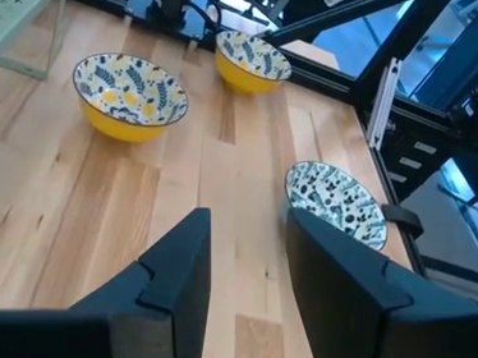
- the patterned bowl at column 326, row 192 side-to-side offset (centimeters; positive means left): -11.9
- the patterned bowl at column 326, row 192 depth (centimeters): 48.0
